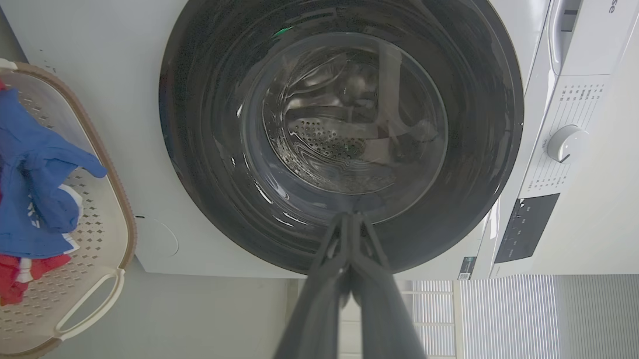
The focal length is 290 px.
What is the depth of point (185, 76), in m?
0.355
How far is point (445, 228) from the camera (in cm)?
47.0
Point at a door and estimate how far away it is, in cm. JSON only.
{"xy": [195, 145], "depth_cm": 40.3}
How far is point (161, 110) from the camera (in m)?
0.378
